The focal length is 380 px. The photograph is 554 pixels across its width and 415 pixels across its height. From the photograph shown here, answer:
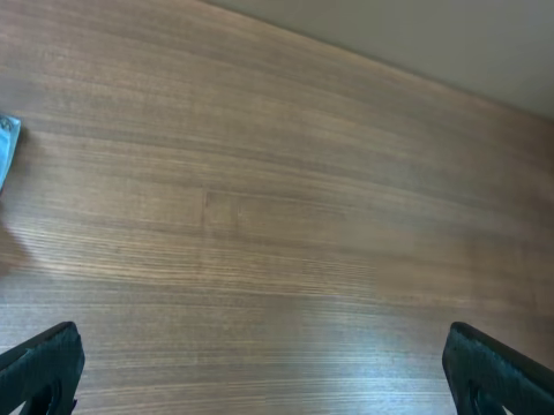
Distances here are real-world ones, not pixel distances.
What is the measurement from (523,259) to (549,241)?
0.277ft

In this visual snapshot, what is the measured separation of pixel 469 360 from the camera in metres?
0.085

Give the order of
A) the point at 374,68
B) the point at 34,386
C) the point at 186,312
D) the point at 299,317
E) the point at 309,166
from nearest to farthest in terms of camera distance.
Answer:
1. the point at 34,386
2. the point at 186,312
3. the point at 299,317
4. the point at 309,166
5. the point at 374,68

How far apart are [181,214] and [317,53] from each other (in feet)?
1.084

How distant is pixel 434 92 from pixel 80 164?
21.64 inches

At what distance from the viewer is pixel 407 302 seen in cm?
44.0

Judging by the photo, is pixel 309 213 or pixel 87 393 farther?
pixel 309 213

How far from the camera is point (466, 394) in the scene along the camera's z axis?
0.087 m

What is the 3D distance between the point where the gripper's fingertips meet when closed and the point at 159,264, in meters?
0.269

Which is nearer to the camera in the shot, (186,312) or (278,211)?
(186,312)

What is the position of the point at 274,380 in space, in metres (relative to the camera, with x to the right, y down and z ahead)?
(-0.003, 0.160, 0.343)

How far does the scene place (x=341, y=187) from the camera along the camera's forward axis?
0.466 metres

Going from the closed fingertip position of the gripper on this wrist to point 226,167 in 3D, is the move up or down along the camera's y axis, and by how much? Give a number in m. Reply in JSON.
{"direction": "up", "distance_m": 0.078}

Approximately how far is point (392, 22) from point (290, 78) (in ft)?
0.580

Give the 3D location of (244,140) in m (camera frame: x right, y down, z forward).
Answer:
(-0.039, -0.078, 0.435)

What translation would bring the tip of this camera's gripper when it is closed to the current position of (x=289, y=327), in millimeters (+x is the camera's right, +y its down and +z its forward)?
(15, 85, 274)

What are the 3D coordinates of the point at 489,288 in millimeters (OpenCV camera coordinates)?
(283, 108, 504)

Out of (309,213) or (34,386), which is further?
(309,213)

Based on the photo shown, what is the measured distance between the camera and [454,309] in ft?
1.522

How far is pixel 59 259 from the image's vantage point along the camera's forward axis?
0.310 meters

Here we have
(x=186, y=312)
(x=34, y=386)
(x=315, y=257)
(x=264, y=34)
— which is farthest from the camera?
(x=264, y=34)

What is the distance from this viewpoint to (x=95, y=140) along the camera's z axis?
1.189 feet

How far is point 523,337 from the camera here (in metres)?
0.494

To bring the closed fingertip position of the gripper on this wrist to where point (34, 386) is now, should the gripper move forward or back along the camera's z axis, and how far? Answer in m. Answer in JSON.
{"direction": "back", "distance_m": 0.020}

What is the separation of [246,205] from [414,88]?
1.249 feet

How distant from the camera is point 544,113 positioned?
743 mm

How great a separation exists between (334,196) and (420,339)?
7.50 inches
